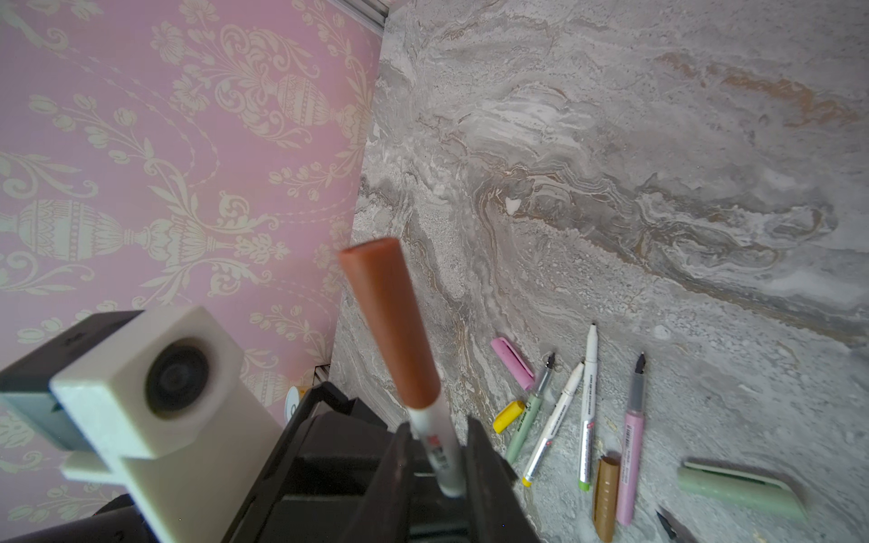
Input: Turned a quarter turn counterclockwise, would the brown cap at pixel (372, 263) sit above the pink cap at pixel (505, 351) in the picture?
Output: no
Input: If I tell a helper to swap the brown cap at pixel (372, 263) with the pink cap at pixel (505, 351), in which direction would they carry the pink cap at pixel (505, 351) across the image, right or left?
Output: left
